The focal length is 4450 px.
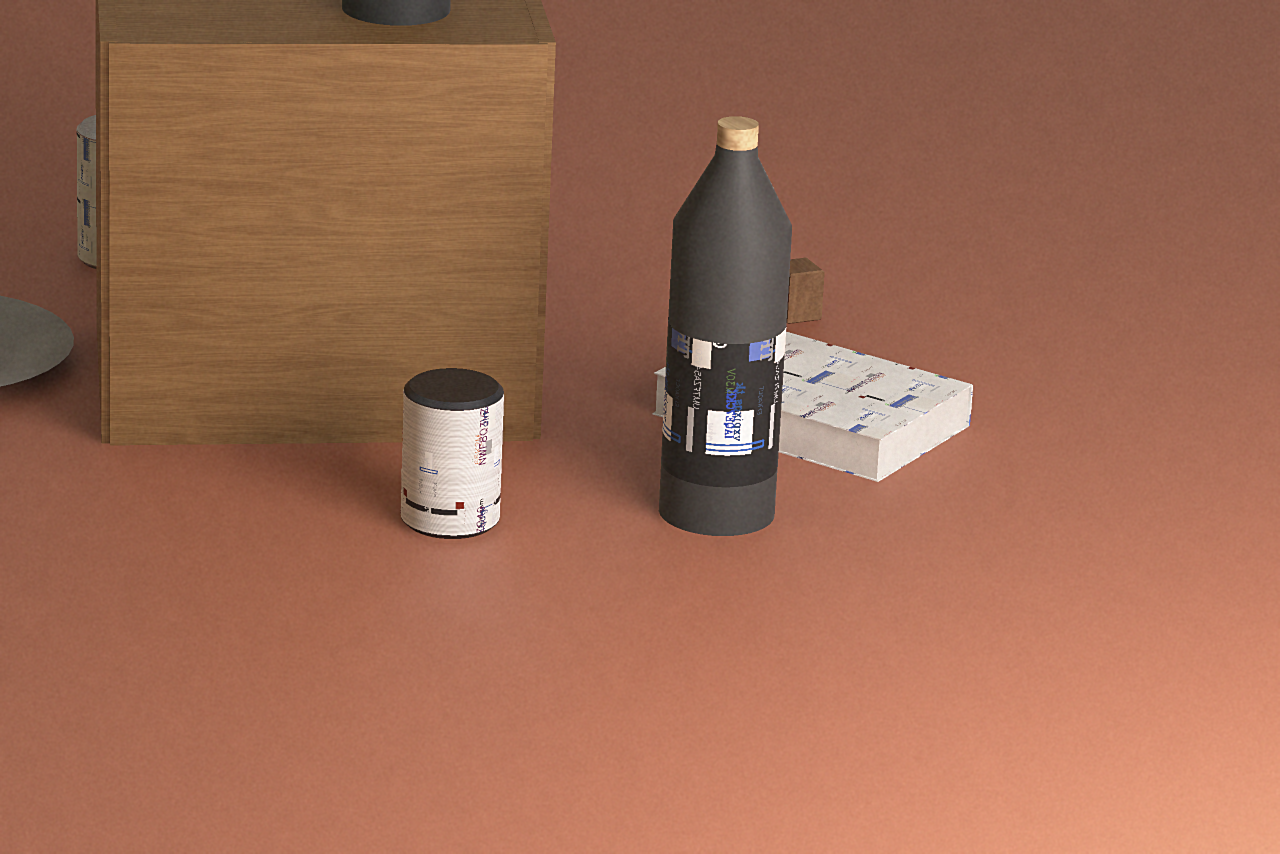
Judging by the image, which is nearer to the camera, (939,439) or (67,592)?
(67,592)

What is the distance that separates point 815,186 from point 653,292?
1.042 feet

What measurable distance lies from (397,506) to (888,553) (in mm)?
371

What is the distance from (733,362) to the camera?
3269 millimetres

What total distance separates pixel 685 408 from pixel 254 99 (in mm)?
399

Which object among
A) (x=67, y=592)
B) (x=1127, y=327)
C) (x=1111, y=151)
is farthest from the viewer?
(x=1111, y=151)

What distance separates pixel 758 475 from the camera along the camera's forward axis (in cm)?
331.6

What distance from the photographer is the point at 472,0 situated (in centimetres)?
343.8

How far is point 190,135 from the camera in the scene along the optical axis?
333.9cm

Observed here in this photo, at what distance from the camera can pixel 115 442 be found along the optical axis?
342.9 centimetres

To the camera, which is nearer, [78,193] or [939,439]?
[939,439]

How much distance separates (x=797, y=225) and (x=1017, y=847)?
1148mm

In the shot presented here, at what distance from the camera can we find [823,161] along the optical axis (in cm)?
410.3

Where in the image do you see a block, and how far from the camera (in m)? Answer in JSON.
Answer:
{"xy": [804, 291], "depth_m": 3.718}

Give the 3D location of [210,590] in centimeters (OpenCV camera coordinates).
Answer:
(-30.9, 11.8, 319.9)

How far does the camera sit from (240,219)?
3.37 meters

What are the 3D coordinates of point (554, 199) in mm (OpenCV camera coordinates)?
(-76, -203, 3978)

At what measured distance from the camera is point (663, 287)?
3790 millimetres
